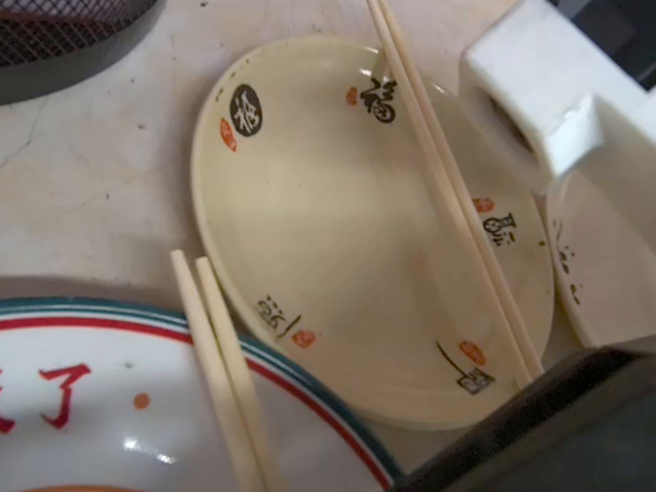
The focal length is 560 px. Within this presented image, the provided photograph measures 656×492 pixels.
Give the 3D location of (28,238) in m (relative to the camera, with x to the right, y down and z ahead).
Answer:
(-0.083, -0.002, 0.162)

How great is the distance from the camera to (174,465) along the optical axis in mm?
146

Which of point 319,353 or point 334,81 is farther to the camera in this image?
point 334,81

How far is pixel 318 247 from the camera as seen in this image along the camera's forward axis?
200 millimetres

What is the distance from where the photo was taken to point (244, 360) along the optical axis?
0.496ft

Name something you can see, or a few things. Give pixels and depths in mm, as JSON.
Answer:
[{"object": "cream plate", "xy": [329, 211], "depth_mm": 209}]

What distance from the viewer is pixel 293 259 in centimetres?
19.0

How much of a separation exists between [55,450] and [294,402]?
5.8 centimetres

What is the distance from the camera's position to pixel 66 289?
0.527 ft

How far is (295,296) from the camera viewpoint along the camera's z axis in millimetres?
183

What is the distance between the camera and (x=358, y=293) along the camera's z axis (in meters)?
0.199

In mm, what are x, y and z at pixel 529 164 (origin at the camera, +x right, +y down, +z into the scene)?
(40, -15, 110)

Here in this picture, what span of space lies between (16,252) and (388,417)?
0.113 m

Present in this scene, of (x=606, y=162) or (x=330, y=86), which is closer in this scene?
(x=606, y=162)

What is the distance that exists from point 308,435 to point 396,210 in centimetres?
9.8

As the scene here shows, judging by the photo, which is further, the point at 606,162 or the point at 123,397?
the point at 123,397

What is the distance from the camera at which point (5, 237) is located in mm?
160

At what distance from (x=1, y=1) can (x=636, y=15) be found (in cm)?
14.9
